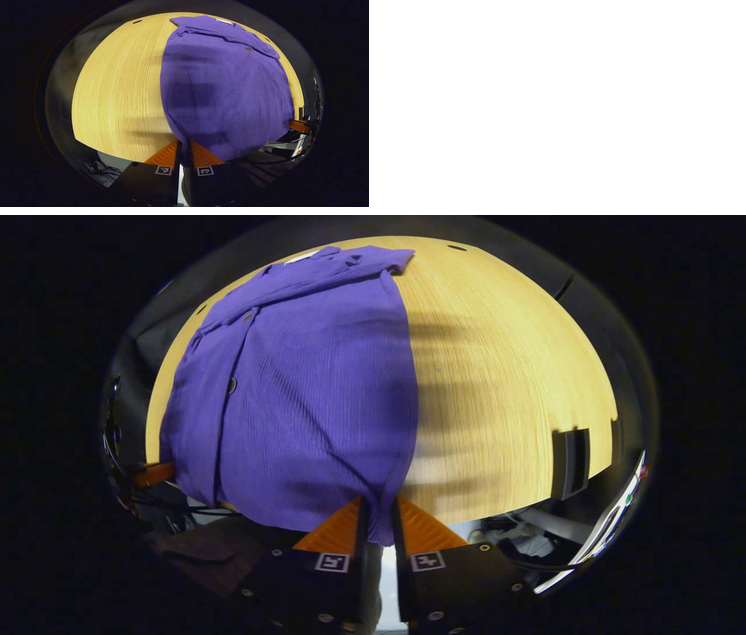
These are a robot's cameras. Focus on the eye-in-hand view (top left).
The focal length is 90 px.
Q: What's the depth of the spot at pixel column 239, row 69 in this frame (metres)?
A: Around 0.166 m.
Q: I want to know how far the wooden table at column 120, row 94 is from the camera. Give it in metres.
A: It's 0.160 m away.
Q: What's the z-distance of the spot at pixel column 135, row 152 from the camera (metres)?
A: Around 0.140 m.
Q: For the log: distance between the spot at pixel column 133, row 75 and the spot at pixel column 225, row 79 (metres)?
A: Best guess: 0.189 m.
Q: What's the depth to the spot at pixel column 225, row 79 (metres)?
A: The depth is 0.161 m.
Q: Give the depth of the spot at pixel column 165, row 92 relative to the camera. Give it in metres.
A: That's 0.158 m.
